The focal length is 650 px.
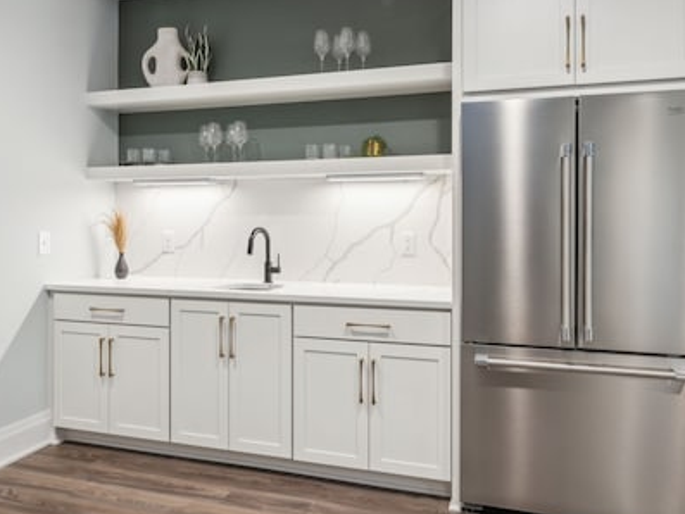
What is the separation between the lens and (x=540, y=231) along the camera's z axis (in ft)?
8.52

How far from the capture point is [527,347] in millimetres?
2657

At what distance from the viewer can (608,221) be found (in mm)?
2532

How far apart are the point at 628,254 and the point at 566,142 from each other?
19.2 inches

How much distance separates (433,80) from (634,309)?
1390 mm

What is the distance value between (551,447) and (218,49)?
280cm

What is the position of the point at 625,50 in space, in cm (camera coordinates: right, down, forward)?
(111, -81, 258)

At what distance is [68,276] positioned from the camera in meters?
3.62

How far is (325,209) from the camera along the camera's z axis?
3.61m

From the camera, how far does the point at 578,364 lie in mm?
2589

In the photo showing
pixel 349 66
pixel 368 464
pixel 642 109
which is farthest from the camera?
pixel 349 66

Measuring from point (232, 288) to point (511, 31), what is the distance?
5.96 ft

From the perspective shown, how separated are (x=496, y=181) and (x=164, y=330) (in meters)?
1.78

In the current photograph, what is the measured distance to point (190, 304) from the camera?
10.6ft

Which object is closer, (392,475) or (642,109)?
(642,109)

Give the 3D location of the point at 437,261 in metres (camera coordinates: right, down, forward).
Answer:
(0.49, 0.02, 3.43)

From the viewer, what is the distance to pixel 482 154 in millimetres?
2665

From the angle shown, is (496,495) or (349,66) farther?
(349,66)

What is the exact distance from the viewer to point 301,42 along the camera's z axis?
144 inches

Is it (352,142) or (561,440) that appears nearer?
(561,440)

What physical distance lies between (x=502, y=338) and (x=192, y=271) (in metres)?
1.97

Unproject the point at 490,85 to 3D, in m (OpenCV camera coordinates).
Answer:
(0.62, -0.72, 2.71)

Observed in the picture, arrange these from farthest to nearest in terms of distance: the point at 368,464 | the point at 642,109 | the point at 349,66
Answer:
the point at 349,66 > the point at 368,464 > the point at 642,109
